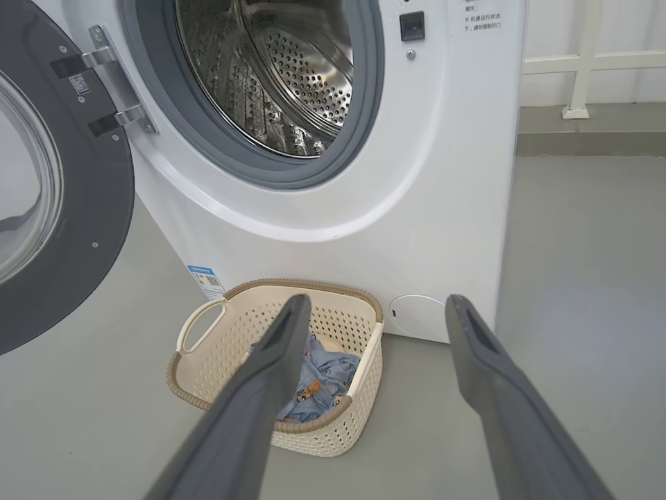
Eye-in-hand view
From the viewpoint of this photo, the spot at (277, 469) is 0.461 meters away.
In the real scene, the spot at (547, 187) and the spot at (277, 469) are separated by 0.858 meters, point to point.
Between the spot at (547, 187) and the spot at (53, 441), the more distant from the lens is the spot at (547, 187).
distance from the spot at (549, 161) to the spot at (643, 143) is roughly 0.236 meters
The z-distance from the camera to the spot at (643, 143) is 0.817 meters.
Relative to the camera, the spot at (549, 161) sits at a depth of 0.916 meters.
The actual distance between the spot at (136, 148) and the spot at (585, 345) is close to 0.730 meters.
